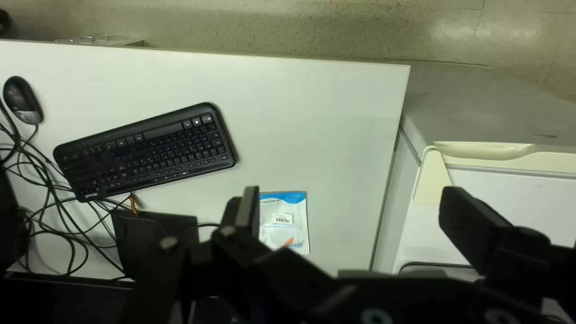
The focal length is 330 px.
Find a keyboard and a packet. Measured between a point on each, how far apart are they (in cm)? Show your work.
Keyboard: at (149, 150), depth ≈ 80.2 cm
Packet: at (283, 220), depth ≈ 87.2 cm
Difference across the image ≈ 37.2 cm
Depth difference = 87.2 - 80.2 = 7.0 cm
Distance = sqrt(difference across the image^2 + depth difference^2) = sqrt(37.2^2 + 7.0^2) = 37.9 cm
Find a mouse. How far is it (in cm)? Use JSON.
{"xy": [22, 99], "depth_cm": 77.5}
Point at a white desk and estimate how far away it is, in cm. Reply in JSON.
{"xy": [324, 134], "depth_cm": 75.6}
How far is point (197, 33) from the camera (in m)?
1.431
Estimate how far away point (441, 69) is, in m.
1.245
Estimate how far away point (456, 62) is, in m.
1.372
